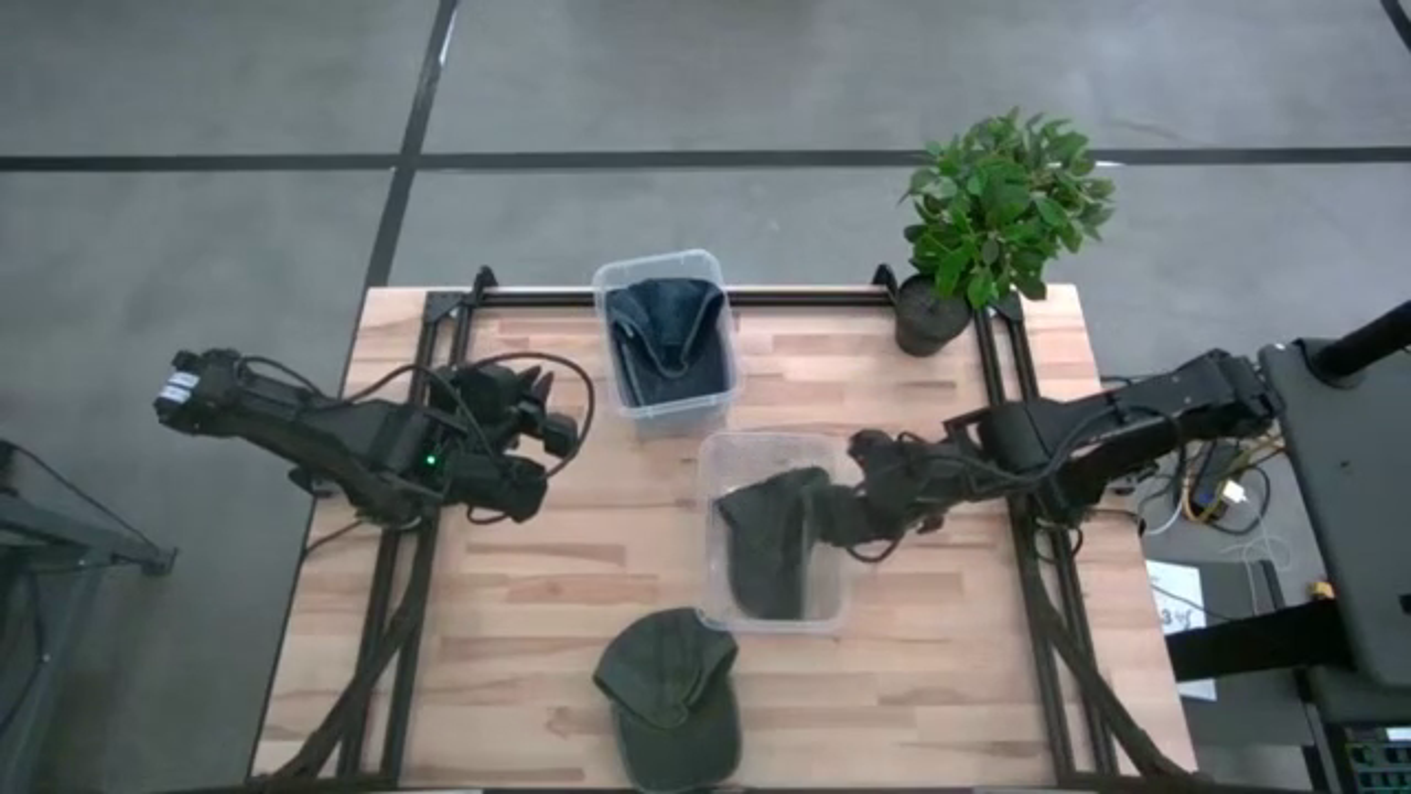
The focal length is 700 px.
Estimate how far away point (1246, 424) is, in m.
0.66
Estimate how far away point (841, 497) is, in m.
0.71
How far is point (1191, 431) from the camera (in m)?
0.73
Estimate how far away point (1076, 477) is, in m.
0.88
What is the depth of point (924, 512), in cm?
70.6
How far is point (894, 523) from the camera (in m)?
0.74
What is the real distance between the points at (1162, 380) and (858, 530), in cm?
31.3
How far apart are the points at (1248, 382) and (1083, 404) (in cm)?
18.7
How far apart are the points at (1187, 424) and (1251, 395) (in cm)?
6.8
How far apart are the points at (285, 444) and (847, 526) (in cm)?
62.9
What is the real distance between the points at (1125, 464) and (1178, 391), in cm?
19.8
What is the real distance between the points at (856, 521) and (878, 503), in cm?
4.6
